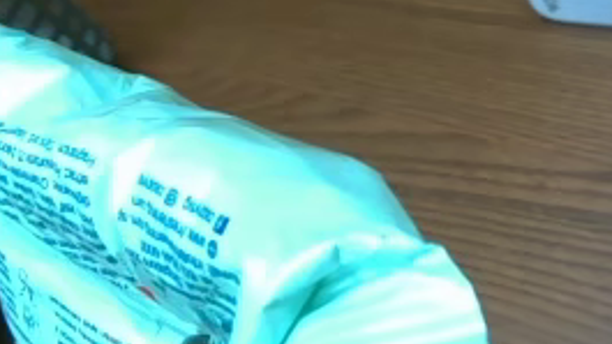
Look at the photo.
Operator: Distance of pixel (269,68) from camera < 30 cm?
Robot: No.
